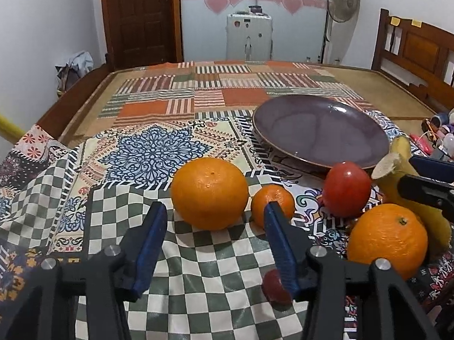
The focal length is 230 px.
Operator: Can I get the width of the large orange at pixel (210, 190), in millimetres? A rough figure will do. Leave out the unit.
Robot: 60
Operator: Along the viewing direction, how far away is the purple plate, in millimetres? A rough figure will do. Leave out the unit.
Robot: 294
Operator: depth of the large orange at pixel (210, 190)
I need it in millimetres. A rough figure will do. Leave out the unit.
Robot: 164
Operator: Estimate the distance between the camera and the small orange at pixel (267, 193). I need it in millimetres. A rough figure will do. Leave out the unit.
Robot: 178
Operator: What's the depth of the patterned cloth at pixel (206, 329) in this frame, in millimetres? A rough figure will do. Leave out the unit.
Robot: 114
